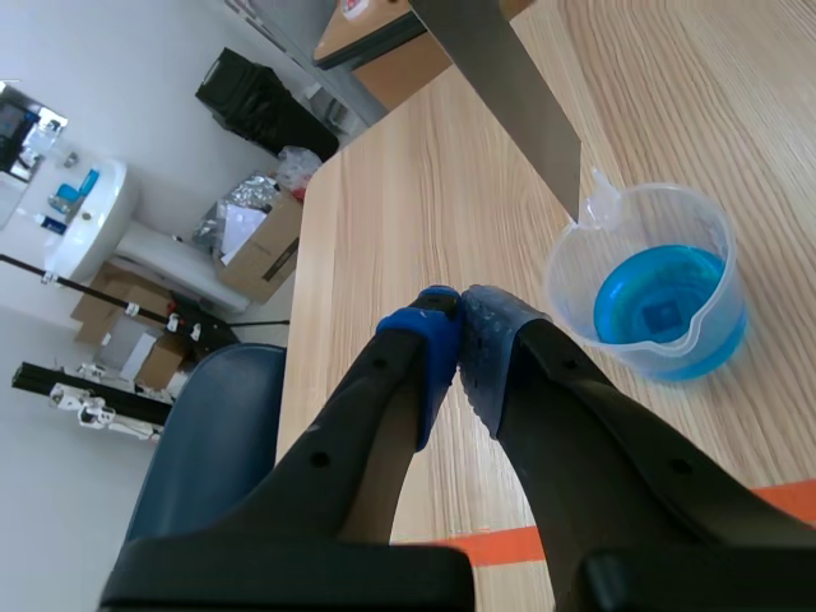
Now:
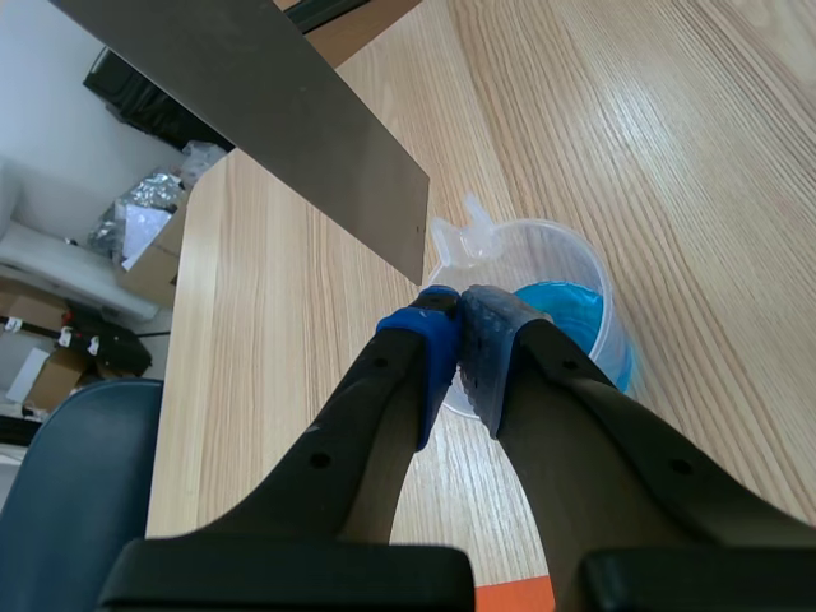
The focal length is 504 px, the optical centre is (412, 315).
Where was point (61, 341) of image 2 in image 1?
[169, 326]
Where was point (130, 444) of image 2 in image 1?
[257, 401]
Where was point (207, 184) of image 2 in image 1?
[323, 178]
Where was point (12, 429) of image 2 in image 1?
[129, 402]
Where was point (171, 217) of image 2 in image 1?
[266, 216]
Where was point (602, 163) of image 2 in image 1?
[716, 143]
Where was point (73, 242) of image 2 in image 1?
[179, 239]
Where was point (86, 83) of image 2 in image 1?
[197, 95]
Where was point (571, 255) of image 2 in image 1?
[693, 215]
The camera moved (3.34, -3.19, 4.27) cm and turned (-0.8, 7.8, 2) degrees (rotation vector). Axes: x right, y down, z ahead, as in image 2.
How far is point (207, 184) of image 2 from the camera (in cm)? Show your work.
In image 1: (323, 178)
Lens distortion: small
With the camera's turn undone = (323, 178) rotated by (0.8, -7.8, -2) degrees = (244, 170)
Parallax in x = 244 - 207 = 37 px
Pixels from centre = 244 - 412 = -168 px
Depth = (focal length * move right - pixels from centre * move ahead) / parallax = (504 * 3.34 - (-168) * 4.27) / 37 = (1683.36 - (-717.36)) / 37 = 2400.72 / 37 = 64.9 cm
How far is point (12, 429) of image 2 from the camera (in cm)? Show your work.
In image 1: (129, 402)
Lens distortion: small
With the camera's turn undone = (129, 402) rotated by (0.8, -7.8, -2) degrees = (35, 414)
Parallax in x = 35 - 12 = 23 px
Pixels from centre = 35 - 412 = -377 px
Depth = (focal length * move right - pixels from centre * move ahead) / parallax = (504 * 3.34 - (-377) * 4.27) / 23 = (1683.36 - (-1609.79)) / 23 = 3293.15 / 23 = 143.2 cm
